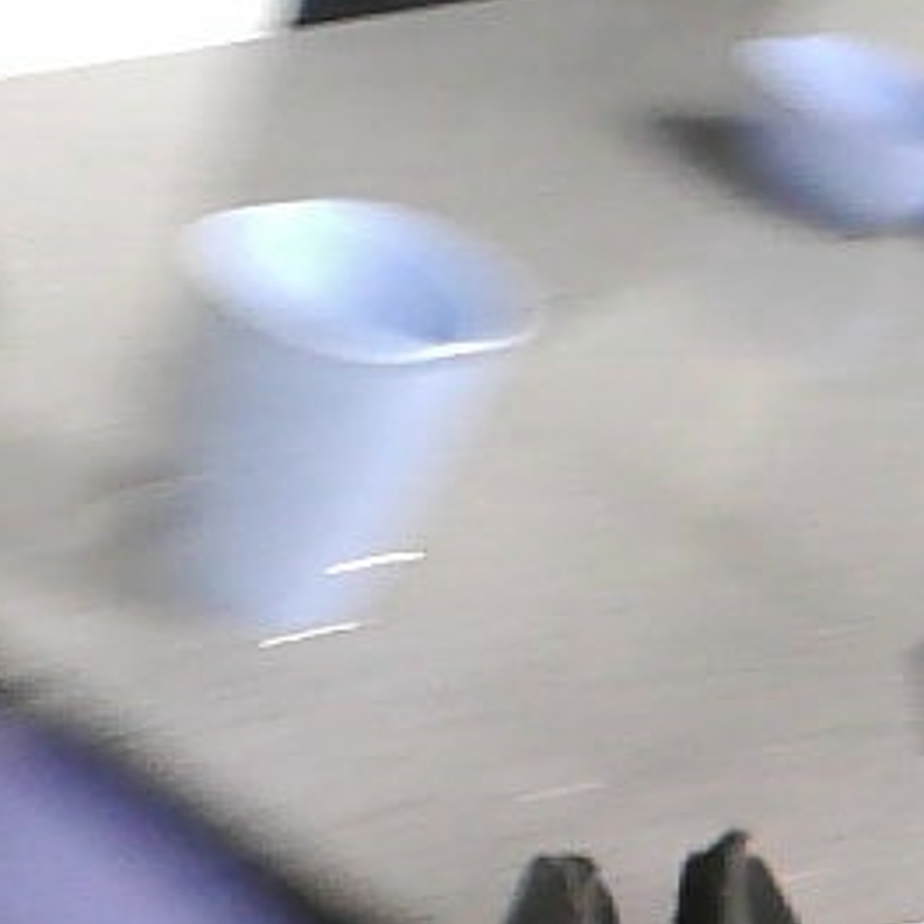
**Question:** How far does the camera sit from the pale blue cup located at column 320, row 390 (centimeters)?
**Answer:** about 46.4 cm

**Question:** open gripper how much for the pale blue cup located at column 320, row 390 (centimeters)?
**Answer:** about 8.3 cm

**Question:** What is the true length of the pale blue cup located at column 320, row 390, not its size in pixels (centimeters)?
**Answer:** about 12.6 cm

